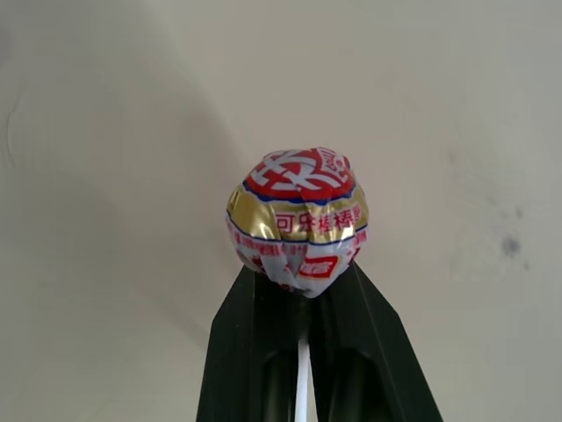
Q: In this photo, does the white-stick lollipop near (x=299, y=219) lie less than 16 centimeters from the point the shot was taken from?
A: Yep
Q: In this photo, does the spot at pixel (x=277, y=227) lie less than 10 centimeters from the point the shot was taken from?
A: Yep
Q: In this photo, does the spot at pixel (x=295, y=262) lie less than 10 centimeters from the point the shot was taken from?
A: Yep
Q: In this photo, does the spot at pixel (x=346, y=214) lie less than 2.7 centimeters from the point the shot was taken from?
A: Nope
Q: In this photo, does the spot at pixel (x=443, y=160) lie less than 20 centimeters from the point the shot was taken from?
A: Yep
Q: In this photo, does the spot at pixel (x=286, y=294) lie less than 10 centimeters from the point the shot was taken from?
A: Yep
